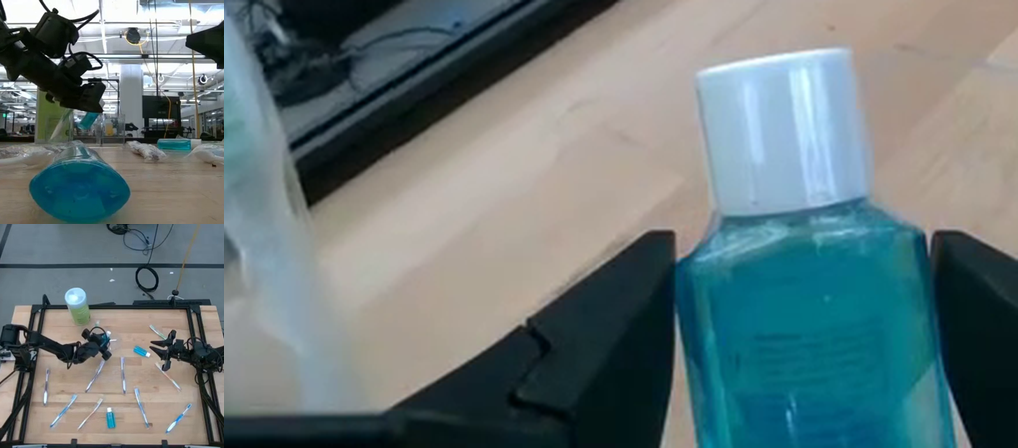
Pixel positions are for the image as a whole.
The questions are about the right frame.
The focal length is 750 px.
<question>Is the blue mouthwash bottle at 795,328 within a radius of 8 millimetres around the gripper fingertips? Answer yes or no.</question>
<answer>no</answer>
